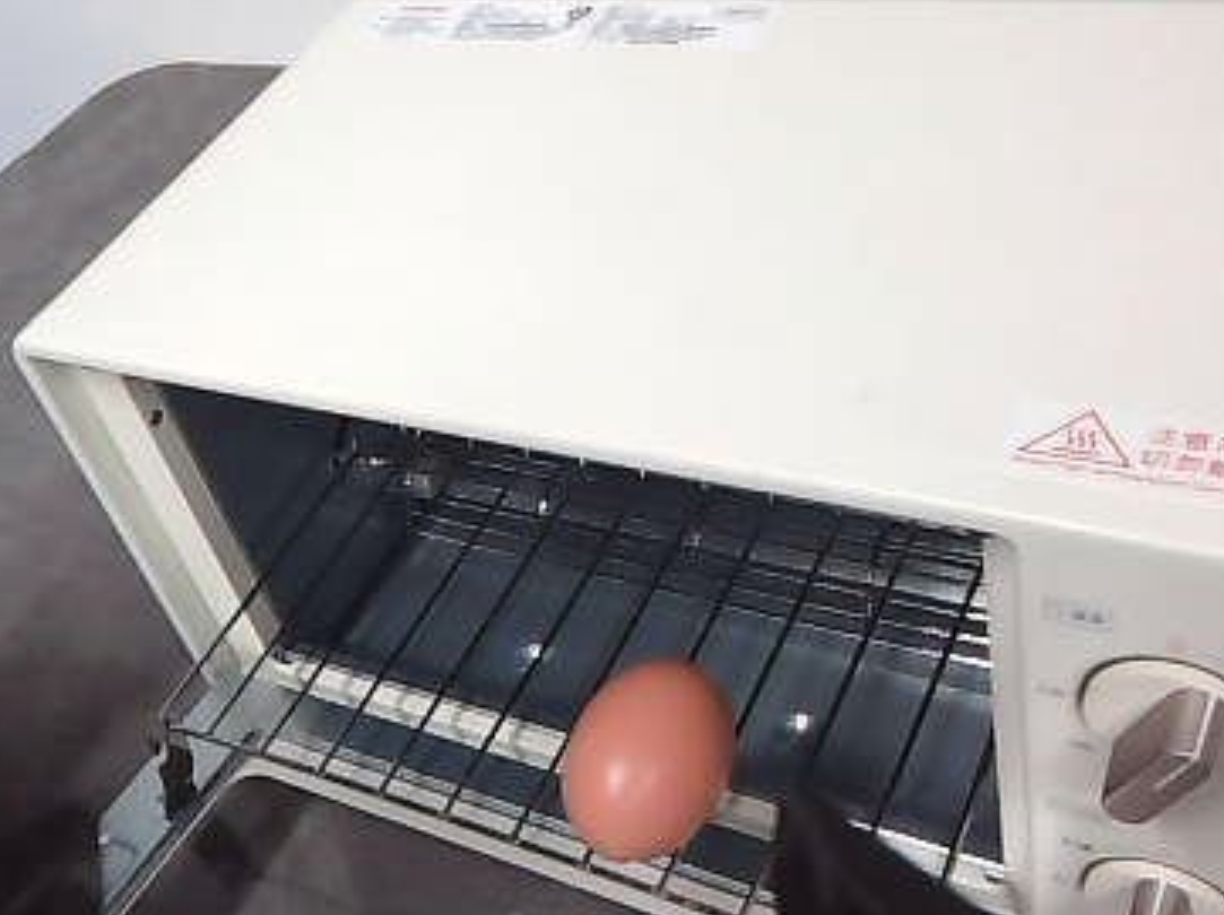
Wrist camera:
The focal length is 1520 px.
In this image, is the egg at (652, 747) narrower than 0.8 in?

No

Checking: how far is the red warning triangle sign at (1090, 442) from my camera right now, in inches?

Looks like 12.4 in.

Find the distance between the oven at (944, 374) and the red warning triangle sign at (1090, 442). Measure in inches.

About 1.5 in.

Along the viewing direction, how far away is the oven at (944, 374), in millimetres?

340 mm or so.

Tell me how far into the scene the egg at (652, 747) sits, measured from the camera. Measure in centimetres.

It's 42.0 cm away.

